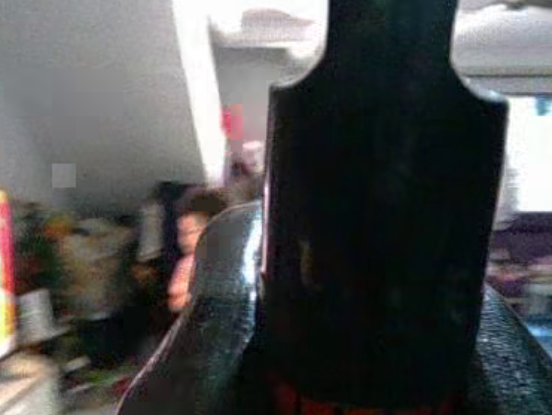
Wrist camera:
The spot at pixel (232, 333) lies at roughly 6.3 centimeters from the camera.
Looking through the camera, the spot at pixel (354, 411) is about 5.9 centimeters away.
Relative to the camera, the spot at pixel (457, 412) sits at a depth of 5.9 centimeters.
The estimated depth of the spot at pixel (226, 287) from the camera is 6.9 centimeters.
